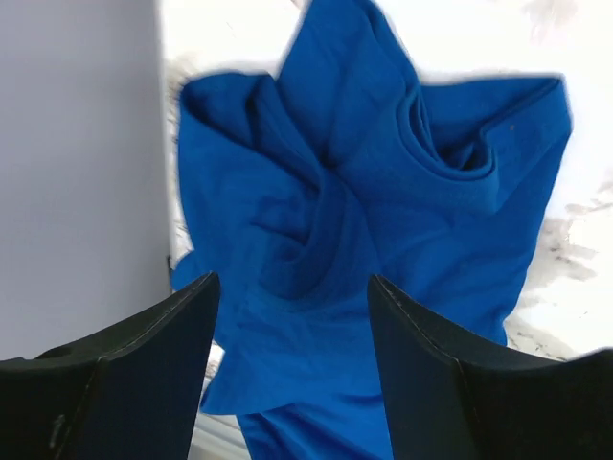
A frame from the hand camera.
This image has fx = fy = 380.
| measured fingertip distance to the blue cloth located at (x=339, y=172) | 0.07 meters |
